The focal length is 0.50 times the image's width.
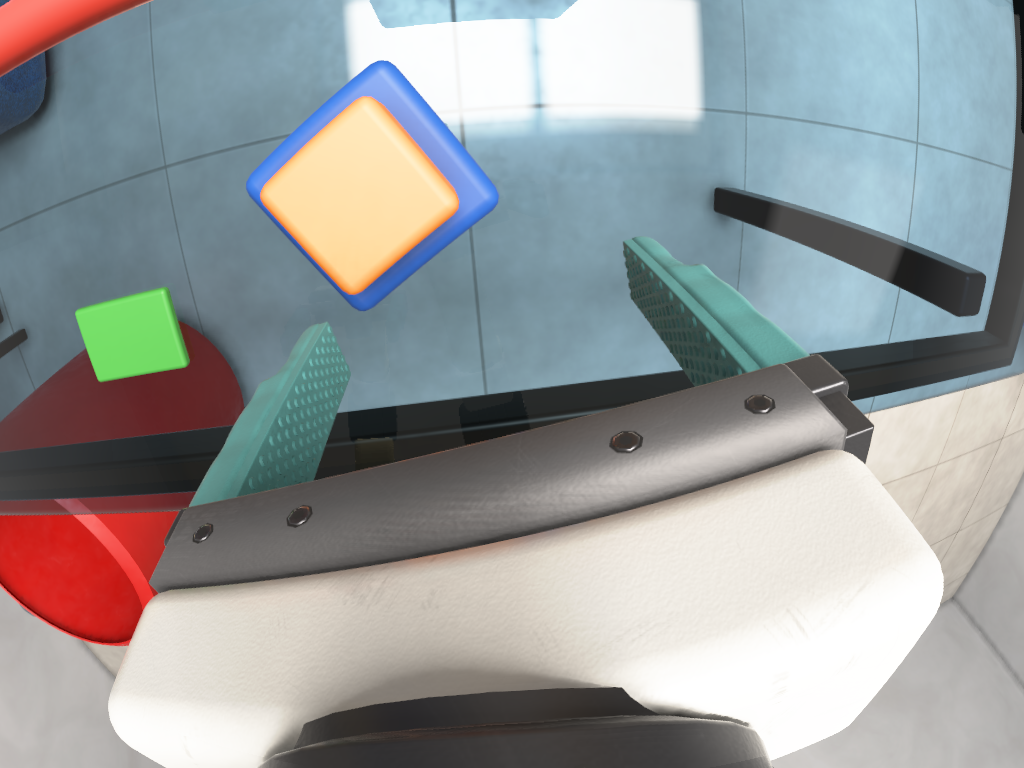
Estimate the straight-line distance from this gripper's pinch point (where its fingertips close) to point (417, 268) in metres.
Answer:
0.065

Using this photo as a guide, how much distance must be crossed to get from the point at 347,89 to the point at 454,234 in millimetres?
83

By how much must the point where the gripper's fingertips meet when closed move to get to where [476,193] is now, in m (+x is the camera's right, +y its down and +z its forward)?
(-0.004, -0.058, 0.034)

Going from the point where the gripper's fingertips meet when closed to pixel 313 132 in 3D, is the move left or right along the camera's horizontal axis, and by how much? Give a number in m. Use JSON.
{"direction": "left", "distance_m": 0.075}

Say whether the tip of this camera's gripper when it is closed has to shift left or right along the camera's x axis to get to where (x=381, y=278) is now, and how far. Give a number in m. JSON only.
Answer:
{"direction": "left", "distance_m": 0.049}

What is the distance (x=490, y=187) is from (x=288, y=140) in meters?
0.095

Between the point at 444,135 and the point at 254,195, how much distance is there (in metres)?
0.091

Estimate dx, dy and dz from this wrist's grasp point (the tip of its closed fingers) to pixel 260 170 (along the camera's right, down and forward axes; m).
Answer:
(-0.102, -0.069, 0.014)

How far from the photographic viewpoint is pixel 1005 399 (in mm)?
1512

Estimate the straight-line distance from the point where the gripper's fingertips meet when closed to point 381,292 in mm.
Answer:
72

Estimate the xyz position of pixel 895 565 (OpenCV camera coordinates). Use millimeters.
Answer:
(40, 19, 40)

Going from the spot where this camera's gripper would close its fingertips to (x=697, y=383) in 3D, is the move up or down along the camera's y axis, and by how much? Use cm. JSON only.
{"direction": "down", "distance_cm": 2.7}

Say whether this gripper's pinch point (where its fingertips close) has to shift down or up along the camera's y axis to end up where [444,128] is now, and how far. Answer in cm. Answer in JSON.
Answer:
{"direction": "up", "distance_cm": 8.5}

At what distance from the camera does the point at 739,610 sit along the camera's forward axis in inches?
1.69

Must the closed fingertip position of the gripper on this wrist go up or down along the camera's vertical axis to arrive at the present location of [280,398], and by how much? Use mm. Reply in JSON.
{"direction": "down", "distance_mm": 32}

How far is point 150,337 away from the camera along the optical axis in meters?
0.247

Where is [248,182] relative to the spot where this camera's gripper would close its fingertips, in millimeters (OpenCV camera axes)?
(-109, -65, 16)

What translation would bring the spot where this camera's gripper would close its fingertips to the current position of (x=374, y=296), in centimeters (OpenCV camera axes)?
(-5.3, -1.4, 5.0)

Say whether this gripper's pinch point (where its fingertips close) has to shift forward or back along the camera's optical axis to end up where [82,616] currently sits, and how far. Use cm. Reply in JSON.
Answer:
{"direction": "forward", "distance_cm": 45.9}

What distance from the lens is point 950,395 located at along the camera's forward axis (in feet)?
4.623
